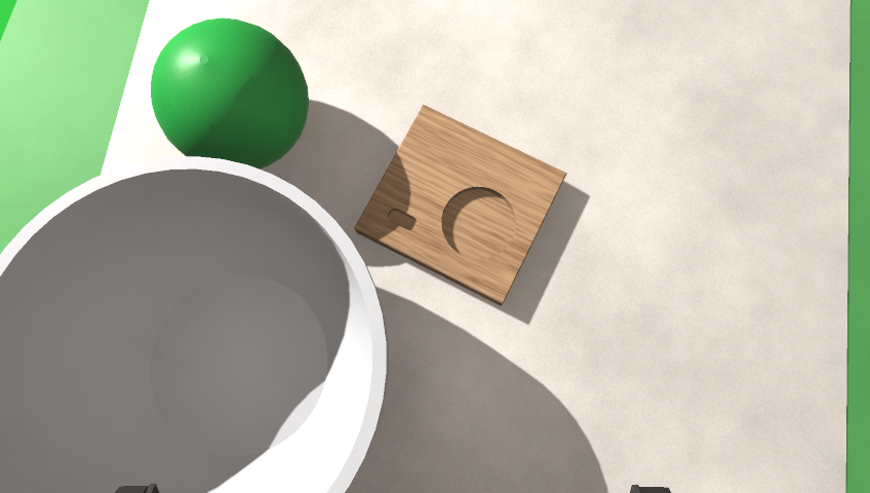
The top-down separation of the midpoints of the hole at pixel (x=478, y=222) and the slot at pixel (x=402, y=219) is 31mm.
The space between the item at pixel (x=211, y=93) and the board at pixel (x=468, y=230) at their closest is 36mm.
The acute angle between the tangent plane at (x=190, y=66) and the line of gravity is 81°.
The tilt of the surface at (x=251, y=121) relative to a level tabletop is 50°.
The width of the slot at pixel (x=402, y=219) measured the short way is 6mm.
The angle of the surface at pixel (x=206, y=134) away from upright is 40°.
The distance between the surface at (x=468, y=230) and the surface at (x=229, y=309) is 101mm.
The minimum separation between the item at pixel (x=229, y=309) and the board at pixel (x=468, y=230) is 19mm.
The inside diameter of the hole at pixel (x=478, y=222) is 30mm.
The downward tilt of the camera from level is 78°.
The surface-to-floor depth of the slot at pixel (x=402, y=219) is 3mm.
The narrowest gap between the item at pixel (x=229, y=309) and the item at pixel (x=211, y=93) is 11mm.
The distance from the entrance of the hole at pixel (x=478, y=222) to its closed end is 4mm.
